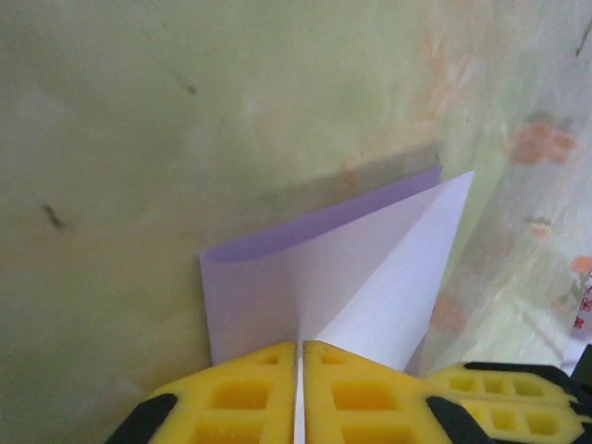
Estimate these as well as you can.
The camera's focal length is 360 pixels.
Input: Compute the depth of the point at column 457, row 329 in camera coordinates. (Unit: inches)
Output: 7.4 inches
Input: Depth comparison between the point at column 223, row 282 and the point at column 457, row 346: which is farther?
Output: the point at column 457, row 346
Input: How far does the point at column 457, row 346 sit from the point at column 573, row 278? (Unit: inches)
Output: 12.6 inches
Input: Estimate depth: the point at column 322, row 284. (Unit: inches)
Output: 3.9 inches
